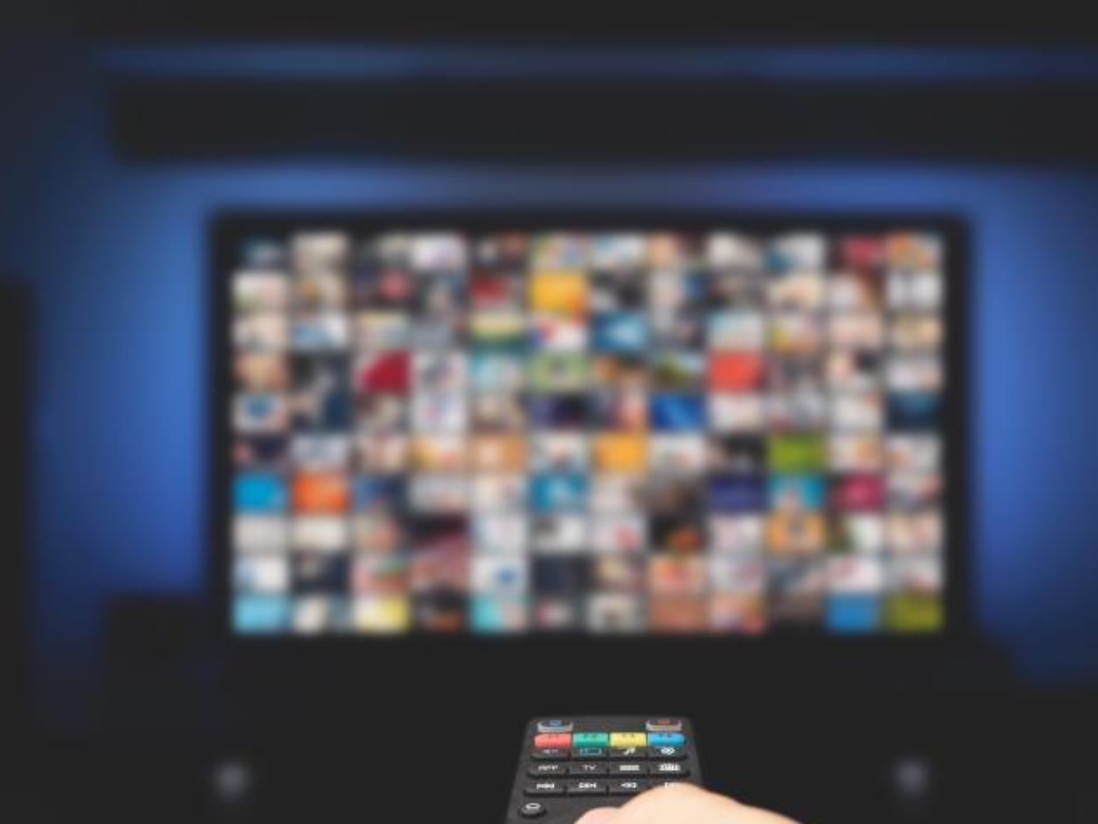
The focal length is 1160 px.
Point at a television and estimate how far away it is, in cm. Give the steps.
Location: (584, 426)
Edge pixels: (215, 426), (958, 426)
Size in the image = 958 - 215 = 743 px
Actual size ≈ 122.0 cm
Distance from the camera = focal length · actual size / size in the image = 1160 · 122.0 / 743 = 190.5 cm
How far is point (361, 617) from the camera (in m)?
1.895
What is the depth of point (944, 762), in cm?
167.4
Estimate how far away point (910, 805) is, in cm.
164.5
